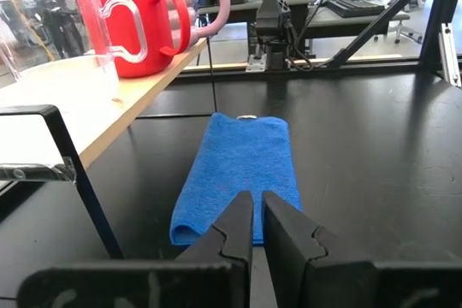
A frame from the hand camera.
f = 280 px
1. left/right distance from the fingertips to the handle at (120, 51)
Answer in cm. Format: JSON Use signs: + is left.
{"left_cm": 9.5}
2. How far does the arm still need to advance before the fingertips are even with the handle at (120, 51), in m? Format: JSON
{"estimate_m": 0.126}
